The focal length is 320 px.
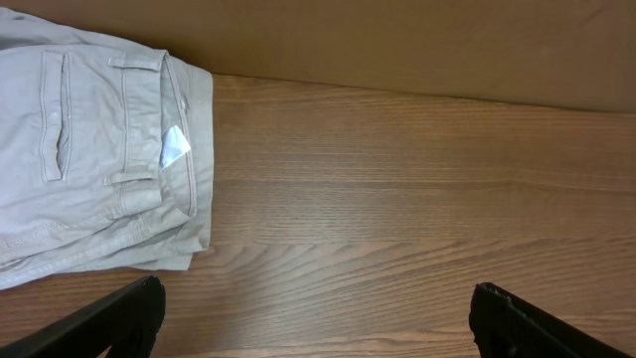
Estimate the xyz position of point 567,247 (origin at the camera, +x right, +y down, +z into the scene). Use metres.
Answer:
(0.425, 0.115, 0.548)

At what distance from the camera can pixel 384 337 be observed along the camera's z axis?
431mm

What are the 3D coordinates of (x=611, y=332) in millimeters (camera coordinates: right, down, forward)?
(470, 246, 517)

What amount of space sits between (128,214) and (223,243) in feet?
0.39

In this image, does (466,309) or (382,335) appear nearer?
(382,335)

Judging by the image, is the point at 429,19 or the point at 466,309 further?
the point at 466,309

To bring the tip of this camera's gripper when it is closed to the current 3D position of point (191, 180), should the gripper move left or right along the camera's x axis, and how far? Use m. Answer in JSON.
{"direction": "left", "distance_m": 0.154}

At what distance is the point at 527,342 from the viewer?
0.233ft

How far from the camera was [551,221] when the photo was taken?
0.56m

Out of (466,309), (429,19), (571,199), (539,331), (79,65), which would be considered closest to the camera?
(539,331)

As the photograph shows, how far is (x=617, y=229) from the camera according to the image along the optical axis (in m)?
0.58

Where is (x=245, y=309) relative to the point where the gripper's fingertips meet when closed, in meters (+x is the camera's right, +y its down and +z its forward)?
(-0.092, 0.128, 0.306)

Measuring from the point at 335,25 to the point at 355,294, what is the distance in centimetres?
35.0

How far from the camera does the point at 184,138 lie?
15.55 inches

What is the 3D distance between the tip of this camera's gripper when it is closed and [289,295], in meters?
0.35

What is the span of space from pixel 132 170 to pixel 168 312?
17.2cm

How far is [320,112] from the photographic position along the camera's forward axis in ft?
1.67

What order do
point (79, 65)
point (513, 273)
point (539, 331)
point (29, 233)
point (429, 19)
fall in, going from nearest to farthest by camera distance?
point (539, 331) → point (29, 233) → point (79, 65) → point (429, 19) → point (513, 273)

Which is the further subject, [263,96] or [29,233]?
[263,96]

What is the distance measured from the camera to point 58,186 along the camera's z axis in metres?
0.33

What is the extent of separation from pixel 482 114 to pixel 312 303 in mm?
449

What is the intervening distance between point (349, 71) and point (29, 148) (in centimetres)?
40.3

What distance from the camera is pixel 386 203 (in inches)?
19.30

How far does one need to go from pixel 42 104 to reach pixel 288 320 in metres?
0.36

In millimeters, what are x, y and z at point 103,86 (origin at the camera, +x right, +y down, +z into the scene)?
(-240, -104, 354)

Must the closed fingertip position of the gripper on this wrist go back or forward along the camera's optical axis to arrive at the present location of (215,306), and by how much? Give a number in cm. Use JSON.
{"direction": "forward", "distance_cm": 29.9}

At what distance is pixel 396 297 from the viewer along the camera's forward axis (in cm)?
45.1
